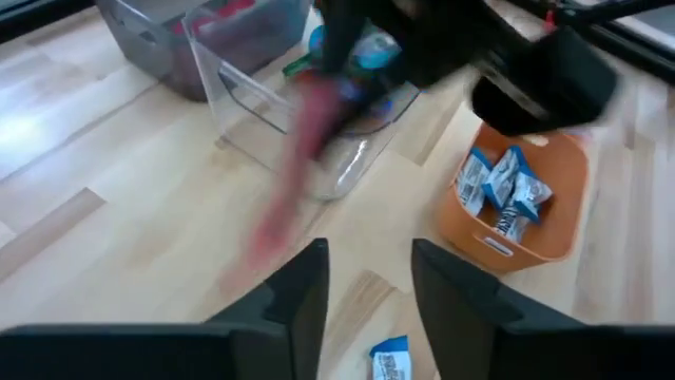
> Of the surface at column 649, row 283 and the surface at column 33, row 238, which lies nearer to the camera?
The surface at column 33, row 238 is closest.
> How far does the surface at column 464, row 134 sit from the surface at column 122, row 83? Round it.
Best guess: 36 cm.
> camera to the surface at column 335, row 359 distance pls
Round it.
Its depth is about 24 cm.
> How far away from the viewer does the surface at column 464, row 134 sit? Round it.
Maybe 39 cm.
